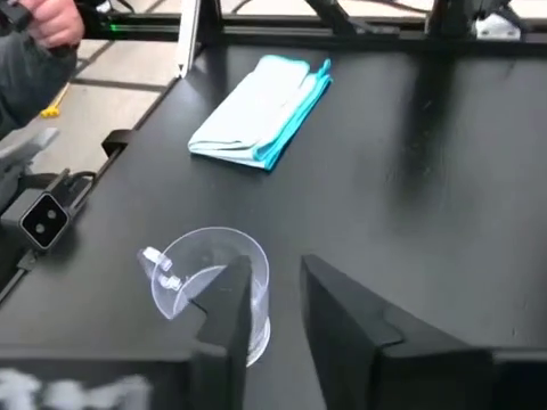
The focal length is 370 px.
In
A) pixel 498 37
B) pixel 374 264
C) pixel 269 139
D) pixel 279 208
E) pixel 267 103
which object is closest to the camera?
pixel 374 264

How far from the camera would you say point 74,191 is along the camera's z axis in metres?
0.393

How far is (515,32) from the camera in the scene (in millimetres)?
511

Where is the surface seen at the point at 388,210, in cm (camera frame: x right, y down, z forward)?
(10.6, 0.5, 35.7)

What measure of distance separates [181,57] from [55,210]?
0.327 m

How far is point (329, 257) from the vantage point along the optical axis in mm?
326

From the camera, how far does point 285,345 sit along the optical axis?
0.911ft

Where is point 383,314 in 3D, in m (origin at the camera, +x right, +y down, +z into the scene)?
(0.019, 0.020, 0.068)

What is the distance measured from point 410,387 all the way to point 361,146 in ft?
1.277

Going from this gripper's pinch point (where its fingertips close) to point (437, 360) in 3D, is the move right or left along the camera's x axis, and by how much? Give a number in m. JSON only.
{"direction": "right", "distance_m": 0.018}

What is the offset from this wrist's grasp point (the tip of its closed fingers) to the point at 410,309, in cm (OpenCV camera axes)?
(10.4, 6.1, 18.3)

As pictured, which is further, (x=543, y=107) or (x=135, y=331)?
(x=543, y=107)

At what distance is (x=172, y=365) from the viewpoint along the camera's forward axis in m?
0.034

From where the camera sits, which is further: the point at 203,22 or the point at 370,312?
the point at 203,22

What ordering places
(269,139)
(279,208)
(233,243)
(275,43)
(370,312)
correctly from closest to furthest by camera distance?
(370,312), (233,243), (279,208), (269,139), (275,43)

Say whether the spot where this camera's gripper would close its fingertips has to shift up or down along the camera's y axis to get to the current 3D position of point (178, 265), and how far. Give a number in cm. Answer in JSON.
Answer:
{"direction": "down", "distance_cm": 2.2}

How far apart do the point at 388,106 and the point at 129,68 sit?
229.2 centimetres

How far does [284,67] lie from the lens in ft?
1.665

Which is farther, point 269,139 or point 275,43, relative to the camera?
point 275,43

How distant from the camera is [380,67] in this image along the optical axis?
522 mm

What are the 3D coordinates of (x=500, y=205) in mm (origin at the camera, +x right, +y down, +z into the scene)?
(205, 1, 353)

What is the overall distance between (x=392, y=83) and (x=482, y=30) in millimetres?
150

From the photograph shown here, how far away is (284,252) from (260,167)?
0.113 m

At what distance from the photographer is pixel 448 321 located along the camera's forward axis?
28.5 centimetres

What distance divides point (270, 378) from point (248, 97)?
33.0 centimetres

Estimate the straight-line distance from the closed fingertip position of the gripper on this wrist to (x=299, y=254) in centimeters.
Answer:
22.2

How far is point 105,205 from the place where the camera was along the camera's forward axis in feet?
1.246
